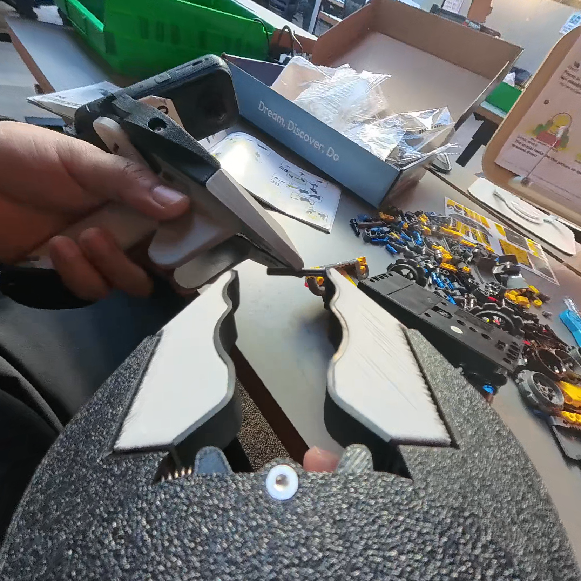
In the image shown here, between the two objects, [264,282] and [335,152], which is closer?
[264,282]

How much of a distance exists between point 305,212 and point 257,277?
5.32 inches

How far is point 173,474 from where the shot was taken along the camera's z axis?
60 mm

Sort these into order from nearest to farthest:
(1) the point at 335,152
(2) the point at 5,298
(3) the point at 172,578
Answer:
(3) the point at 172,578
(2) the point at 5,298
(1) the point at 335,152

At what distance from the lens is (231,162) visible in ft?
1.132

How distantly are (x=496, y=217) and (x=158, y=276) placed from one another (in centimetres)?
61.3

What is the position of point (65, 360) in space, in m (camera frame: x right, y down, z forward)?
(-0.190, 0.059, 0.231)

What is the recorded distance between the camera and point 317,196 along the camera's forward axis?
0.382 metres

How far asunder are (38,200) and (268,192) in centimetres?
23.2

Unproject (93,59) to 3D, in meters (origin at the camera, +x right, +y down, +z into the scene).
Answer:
(-0.305, -0.356, 0.443)

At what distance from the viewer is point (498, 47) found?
1.827 ft

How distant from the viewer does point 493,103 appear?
165.9 centimetres

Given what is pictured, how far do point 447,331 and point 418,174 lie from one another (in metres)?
0.382

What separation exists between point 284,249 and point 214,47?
52.5cm

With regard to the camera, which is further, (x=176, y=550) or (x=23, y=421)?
(x=23, y=421)

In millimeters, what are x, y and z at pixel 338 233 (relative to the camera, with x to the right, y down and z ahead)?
(56, -67, 341)

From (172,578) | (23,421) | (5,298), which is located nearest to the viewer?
(172,578)

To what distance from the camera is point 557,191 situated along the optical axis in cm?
47.2

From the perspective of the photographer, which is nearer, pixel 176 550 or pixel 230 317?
pixel 176 550

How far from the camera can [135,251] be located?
6.93 inches

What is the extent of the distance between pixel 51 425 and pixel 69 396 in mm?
25

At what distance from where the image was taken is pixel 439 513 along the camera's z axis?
0.154 feet

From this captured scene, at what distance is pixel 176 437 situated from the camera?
0.200 feet
